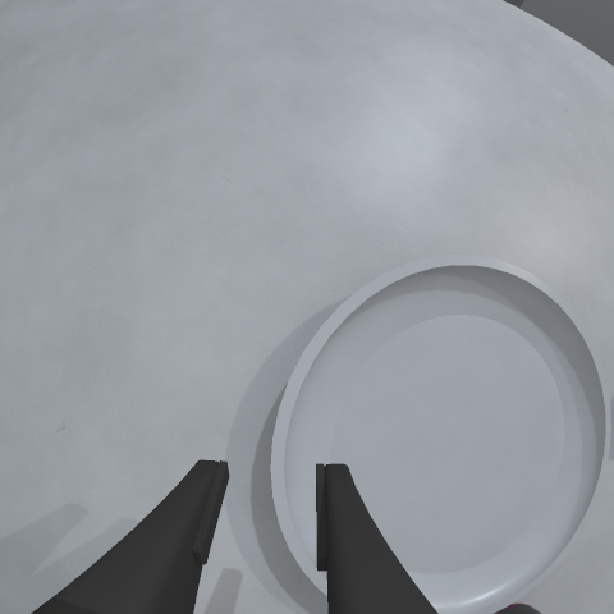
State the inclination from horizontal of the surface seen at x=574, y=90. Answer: 0 deg
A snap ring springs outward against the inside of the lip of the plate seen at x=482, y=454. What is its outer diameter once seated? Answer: 0.159 metres
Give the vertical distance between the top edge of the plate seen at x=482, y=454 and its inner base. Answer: 0.014 metres
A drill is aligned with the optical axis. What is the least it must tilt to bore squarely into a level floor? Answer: 13 deg
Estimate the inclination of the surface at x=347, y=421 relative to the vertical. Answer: 90 deg
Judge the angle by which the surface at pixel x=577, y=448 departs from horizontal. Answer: 23 deg
